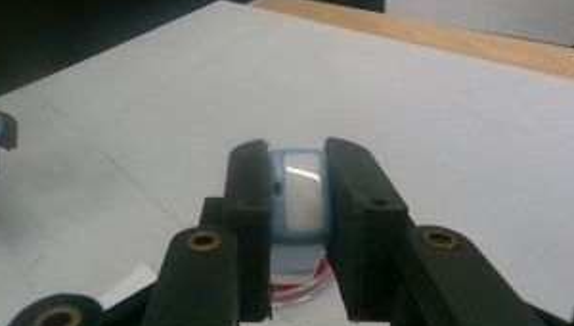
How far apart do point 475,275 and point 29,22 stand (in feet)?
3.595

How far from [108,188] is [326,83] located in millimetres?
209

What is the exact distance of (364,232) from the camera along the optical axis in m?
0.076

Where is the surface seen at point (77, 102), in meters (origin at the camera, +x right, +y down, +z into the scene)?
(-0.216, -0.062, 0.413)

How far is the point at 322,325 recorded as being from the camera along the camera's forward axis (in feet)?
0.677

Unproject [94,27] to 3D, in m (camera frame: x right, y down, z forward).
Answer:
(-0.460, -0.323, 0.953)

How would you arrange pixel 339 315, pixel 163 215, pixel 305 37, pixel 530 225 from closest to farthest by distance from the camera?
pixel 339 315 < pixel 530 225 < pixel 163 215 < pixel 305 37

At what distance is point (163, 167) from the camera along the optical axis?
0.316 meters

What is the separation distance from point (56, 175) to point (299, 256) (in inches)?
11.66

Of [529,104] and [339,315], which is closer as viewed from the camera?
[339,315]

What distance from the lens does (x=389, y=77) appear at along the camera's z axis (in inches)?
14.86

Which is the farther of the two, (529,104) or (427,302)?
(529,104)

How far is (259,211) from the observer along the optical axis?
0.076 m

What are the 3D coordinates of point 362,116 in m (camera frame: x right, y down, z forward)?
(0.060, -0.038, 0.336)

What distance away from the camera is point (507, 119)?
312 mm

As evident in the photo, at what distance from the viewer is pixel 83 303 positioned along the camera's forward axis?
0.192ft

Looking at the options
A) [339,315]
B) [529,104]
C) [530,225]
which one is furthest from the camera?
[529,104]

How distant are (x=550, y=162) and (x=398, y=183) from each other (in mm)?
96

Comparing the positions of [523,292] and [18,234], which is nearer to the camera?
[523,292]

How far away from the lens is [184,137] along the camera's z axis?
0.344 meters

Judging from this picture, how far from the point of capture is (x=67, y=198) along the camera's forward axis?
0.987ft

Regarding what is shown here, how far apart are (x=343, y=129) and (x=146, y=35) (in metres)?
0.338

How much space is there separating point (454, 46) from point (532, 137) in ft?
0.608
